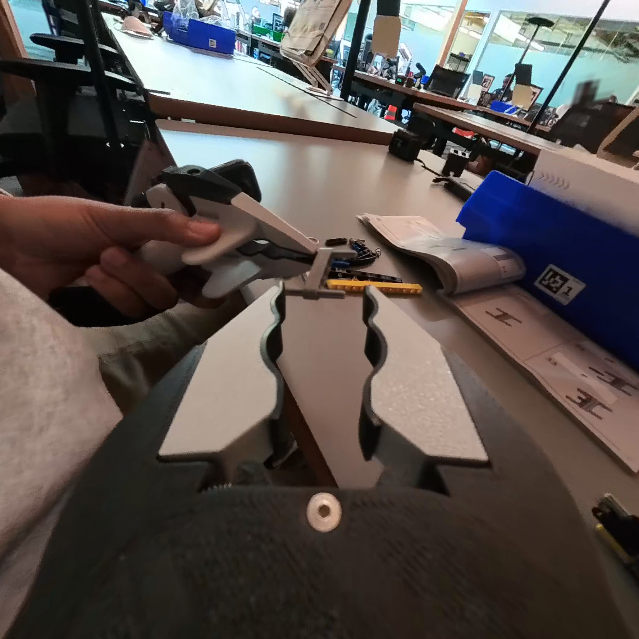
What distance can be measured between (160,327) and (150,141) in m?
0.571

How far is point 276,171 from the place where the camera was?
477mm

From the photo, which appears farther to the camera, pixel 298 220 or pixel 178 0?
pixel 178 0

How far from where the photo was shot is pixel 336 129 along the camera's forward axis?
741 mm

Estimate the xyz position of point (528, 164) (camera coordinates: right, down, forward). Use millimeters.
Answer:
(1220, -906, 1632)

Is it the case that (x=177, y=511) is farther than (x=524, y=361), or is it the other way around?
(x=524, y=361)

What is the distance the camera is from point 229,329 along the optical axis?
101mm

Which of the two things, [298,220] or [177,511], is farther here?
[298,220]

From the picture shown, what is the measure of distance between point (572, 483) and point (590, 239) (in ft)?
0.778

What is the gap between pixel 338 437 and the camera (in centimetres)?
17.4

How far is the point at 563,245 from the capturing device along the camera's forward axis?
30.3cm

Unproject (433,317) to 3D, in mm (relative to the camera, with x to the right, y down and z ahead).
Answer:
(111, -2, 277)

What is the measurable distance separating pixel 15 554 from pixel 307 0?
161.3 centimetres

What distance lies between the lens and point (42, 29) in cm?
315.3

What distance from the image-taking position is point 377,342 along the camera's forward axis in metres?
0.101

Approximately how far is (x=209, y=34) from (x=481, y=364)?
6.641 ft

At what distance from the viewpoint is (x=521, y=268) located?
1.099 ft

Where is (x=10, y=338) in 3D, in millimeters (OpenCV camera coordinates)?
(-111, 7, 108)

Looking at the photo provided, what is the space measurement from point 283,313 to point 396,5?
3038 millimetres

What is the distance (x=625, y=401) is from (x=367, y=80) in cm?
325.1

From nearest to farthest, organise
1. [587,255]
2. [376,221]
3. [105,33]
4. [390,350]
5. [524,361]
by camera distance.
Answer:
1. [390,350]
2. [524,361]
3. [587,255]
4. [376,221]
5. [105,33]

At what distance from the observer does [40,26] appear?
316.5cm

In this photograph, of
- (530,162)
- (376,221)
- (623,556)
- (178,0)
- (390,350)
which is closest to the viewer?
(390,350)
